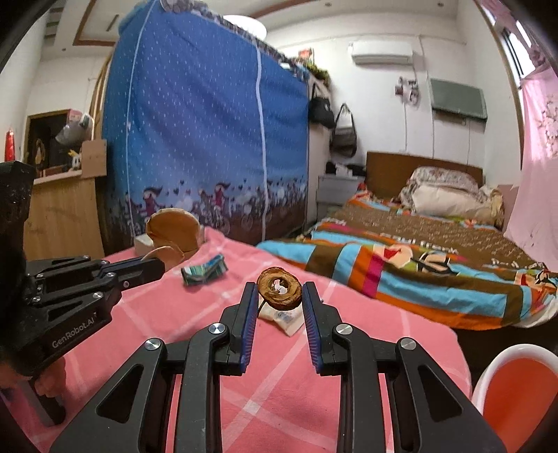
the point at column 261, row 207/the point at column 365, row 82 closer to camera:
the point at column 261, row 207
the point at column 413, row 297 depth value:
0.424 m
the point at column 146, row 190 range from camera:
0.697 m
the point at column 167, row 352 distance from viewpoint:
0.065 m
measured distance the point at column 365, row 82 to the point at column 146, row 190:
2.583 m
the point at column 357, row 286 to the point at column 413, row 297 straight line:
0.149 m
